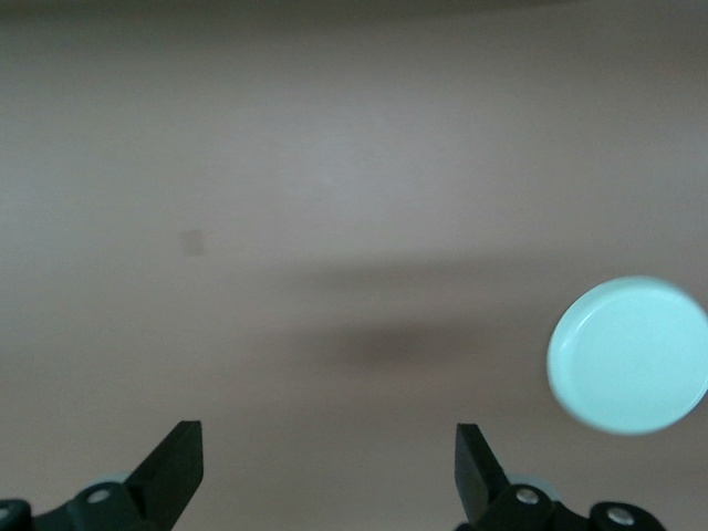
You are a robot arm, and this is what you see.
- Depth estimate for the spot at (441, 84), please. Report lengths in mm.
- About 450 millimeters.
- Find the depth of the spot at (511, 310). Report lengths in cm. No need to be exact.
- About 48 centimeters.
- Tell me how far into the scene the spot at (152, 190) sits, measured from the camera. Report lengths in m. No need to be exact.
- About 0.48 meters.
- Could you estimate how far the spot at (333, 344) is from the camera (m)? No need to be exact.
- About 0.49 meters.
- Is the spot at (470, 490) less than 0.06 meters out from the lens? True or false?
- False.
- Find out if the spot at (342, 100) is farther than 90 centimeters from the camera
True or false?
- False.
